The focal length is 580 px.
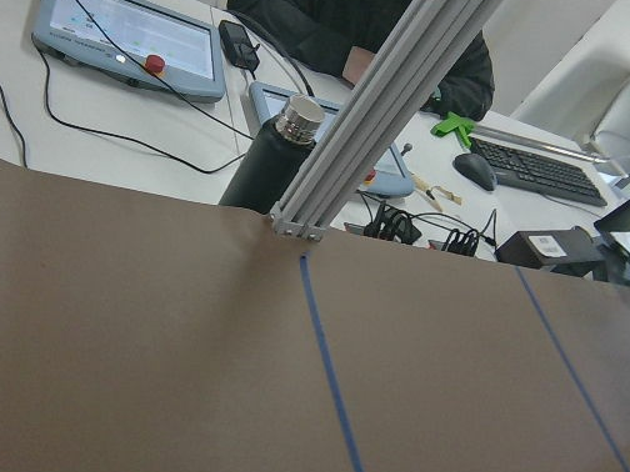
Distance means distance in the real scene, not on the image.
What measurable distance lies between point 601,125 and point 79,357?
7.840ft

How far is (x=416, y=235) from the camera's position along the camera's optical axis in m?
1.011

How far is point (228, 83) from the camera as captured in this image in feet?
3.434

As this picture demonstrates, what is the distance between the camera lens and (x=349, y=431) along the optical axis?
1.844 ft

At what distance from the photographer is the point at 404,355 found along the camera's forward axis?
2.189 ft

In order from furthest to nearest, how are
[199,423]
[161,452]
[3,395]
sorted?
[199,423]
[161,452]
[3,395]

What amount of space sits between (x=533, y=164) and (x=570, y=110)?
48.39 inches

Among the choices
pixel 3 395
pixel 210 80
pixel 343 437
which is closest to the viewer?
pixel 3 395

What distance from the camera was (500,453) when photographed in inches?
25.21

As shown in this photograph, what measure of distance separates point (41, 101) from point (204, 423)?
1.766 ft

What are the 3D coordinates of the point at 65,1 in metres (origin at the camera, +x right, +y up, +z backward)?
(-0.399, 0.375, -0.917)

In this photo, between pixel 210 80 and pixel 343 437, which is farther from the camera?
pixel 210 80

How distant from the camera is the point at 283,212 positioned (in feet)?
2.199

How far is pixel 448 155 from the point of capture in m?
1.300

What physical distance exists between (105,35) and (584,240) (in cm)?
97.7

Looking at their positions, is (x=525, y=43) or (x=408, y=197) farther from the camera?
(x=525, y=43)

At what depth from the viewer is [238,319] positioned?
1.913ft

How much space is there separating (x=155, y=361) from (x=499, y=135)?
3.968 feet

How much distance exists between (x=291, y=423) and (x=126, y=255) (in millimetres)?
227

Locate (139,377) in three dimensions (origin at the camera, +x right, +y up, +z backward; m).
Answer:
(-0.149, -0.121, -0.492)

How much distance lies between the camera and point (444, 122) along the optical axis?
1360mm

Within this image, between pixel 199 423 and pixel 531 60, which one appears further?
pixel 531 60

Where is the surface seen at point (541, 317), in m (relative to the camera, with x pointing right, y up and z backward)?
(0.331, -0.120, -0.858)
